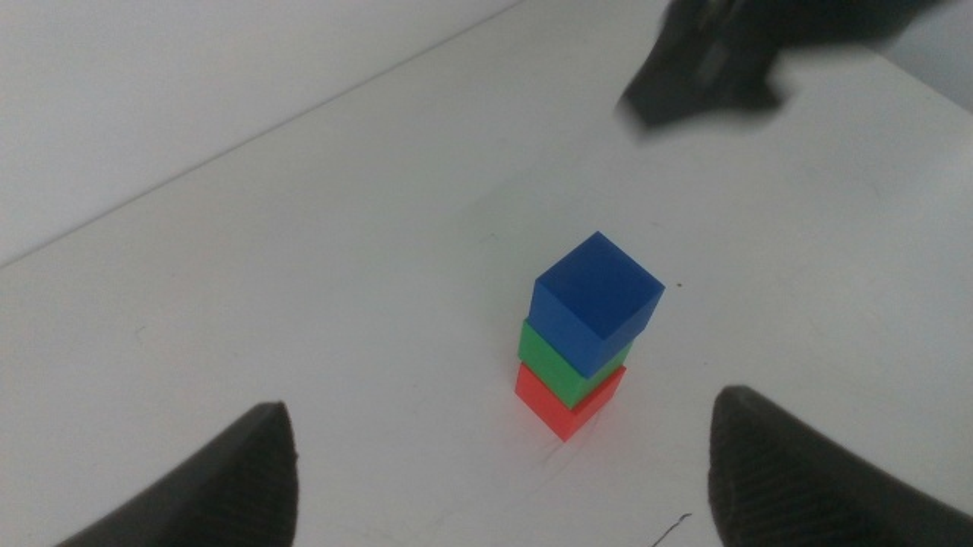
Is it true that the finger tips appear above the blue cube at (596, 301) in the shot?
No.
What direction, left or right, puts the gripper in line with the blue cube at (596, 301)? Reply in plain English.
In the photo, the blue cube at (596, 301) is found to the right of the gripper.
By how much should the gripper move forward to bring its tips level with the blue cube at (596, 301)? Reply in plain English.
The forward offset of the blue cube at (596, 301) from the gripper's fingertips along the approach axis is 22.9 centimeters.
